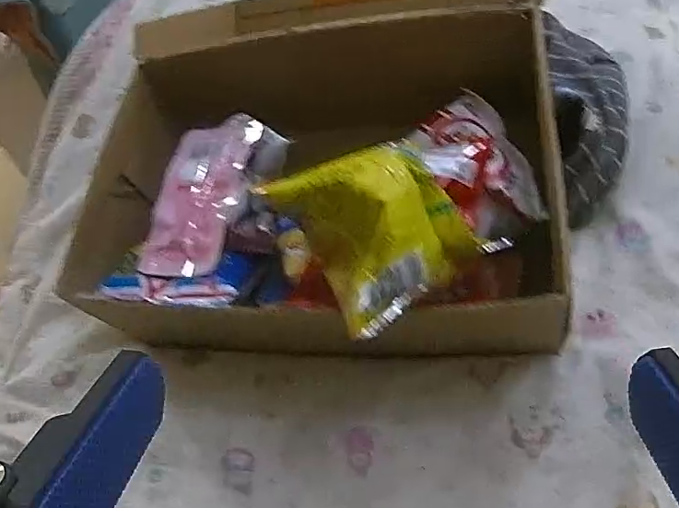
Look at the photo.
**Planning a pinch grasp on the snack bag located at column 384, row 231: how wide is it, in cm?**
Approx. 6.7 cm

